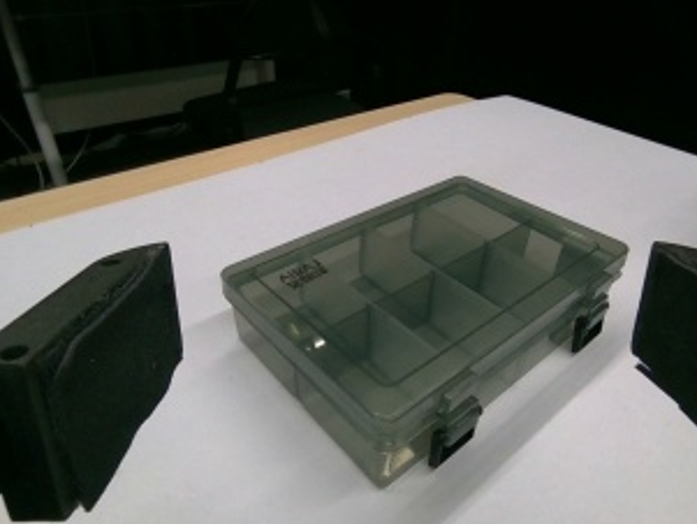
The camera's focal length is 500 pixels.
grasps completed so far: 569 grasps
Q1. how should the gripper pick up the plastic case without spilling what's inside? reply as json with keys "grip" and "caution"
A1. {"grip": "close the jaws gently on opposite sides of the case body", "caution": "keep it level and don't snag the latches"}

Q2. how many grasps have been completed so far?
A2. 569 grasps have been completed so far.

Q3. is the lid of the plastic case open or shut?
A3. shut

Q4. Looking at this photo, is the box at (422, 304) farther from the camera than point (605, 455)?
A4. yes

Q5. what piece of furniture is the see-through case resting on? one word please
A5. table

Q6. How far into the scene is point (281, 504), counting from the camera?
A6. around 21.4 centimetres

